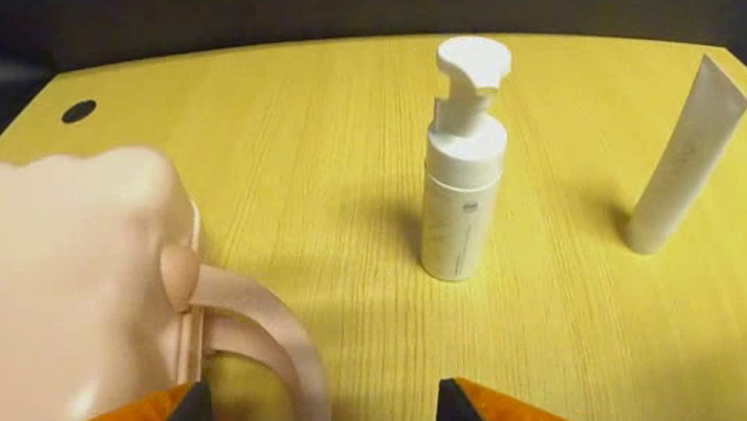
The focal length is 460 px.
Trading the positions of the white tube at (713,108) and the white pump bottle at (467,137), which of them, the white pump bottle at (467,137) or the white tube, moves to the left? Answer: the white tube
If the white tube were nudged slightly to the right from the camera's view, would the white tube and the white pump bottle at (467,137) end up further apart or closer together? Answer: further apart
